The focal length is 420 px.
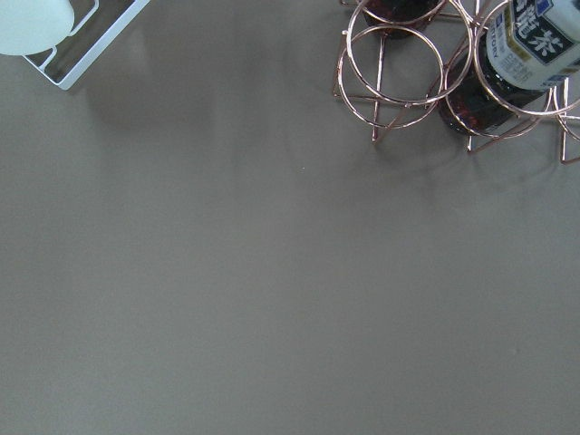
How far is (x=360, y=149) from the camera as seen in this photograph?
40.5 cm

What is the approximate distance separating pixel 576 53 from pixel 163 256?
0.35 metres

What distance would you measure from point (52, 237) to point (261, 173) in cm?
21.0

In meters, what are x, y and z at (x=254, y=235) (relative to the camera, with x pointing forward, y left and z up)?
(0.401, 0.034, -0.014)

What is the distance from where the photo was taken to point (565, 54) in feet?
0.73

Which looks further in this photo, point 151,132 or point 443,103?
point 151,132

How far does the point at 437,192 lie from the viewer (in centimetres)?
40.1

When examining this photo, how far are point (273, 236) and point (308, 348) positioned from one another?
0.360ft

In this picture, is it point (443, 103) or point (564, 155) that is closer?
point (443, 103)

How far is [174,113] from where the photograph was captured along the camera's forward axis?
41.0 centimetres

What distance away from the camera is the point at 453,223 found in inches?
15.69

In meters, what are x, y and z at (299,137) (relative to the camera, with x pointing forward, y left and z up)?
(0.407, -0.009, 0.080)

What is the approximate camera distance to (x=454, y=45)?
0.41m

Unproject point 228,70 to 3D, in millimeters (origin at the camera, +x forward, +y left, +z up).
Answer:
(412, 60, 146)

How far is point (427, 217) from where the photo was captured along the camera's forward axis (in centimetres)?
39.9

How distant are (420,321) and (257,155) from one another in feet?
0.72

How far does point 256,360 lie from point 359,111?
0.840ft

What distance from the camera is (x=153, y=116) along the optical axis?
1.344ft

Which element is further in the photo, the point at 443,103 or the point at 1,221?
the point at 1,221

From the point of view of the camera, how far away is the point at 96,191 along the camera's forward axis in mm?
406

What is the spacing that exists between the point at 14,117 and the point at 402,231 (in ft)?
1.29
